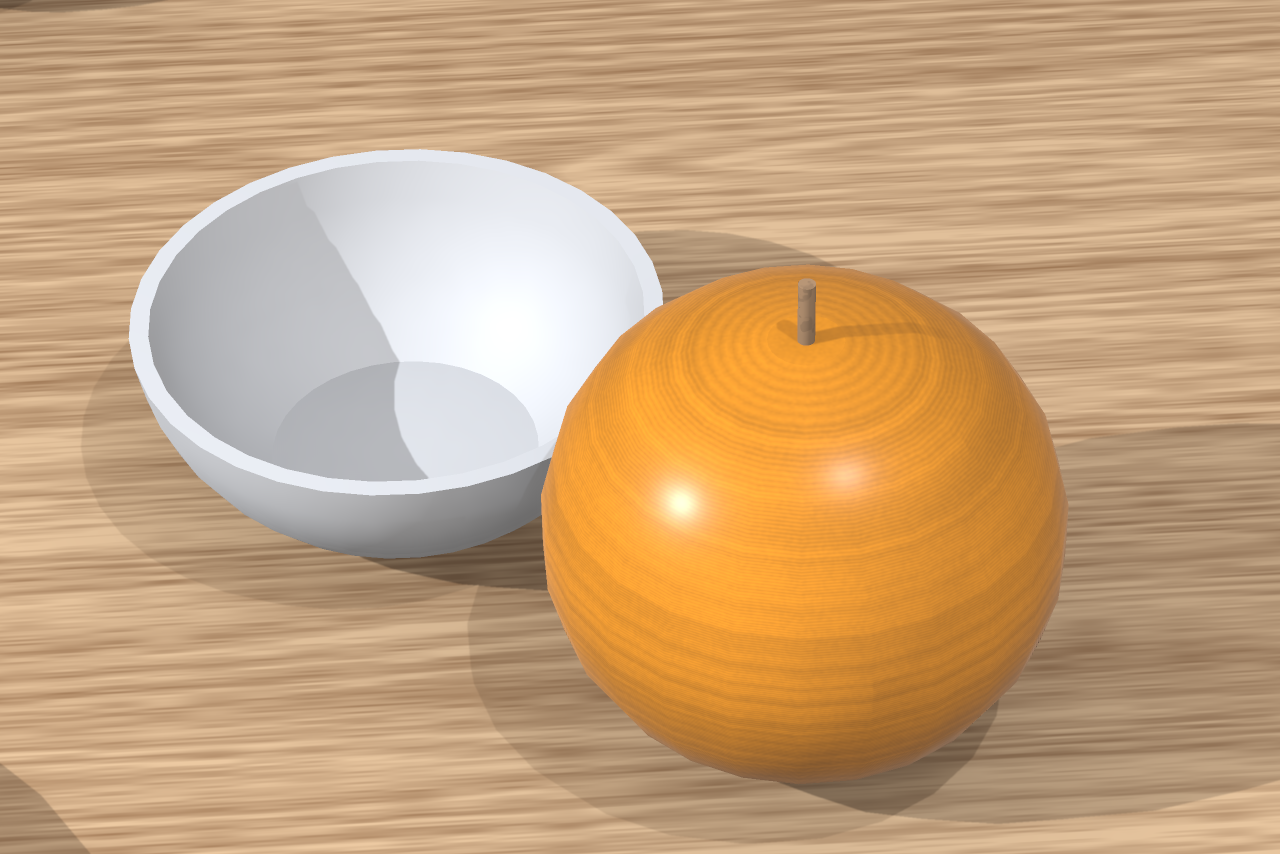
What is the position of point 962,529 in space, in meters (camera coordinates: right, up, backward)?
(0.045, -0.014, -0.621)

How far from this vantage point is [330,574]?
0.697 m

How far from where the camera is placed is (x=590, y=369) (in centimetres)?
71.3

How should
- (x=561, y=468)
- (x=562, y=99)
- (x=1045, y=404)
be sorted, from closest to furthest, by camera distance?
(x=561, y=468) < (x=1045, y=404) < (x=562, y=99)

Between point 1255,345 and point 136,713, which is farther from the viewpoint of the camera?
point 1255,345

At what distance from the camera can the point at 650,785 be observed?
2.174 feet

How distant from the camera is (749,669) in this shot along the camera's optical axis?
621mm

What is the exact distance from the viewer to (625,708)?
0.643 m

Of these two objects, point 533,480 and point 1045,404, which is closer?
point 533,480

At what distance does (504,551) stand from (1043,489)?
10.3 centimetres

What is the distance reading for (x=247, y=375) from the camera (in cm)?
71.8

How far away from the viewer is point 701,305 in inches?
25.24

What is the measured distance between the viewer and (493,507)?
0.672 metres

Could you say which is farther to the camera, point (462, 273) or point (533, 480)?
point (462, 273)

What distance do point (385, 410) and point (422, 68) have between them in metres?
0.096

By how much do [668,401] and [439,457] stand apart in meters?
0.092

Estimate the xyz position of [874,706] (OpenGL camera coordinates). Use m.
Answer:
(0.033, -0.039, -0.625)

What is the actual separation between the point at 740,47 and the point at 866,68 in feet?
0.076

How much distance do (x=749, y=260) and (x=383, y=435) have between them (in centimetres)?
7.6

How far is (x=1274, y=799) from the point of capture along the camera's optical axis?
659 mm

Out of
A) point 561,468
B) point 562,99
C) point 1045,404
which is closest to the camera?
point 561,468

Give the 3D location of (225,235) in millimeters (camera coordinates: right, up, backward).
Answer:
(-66, 31, -716)
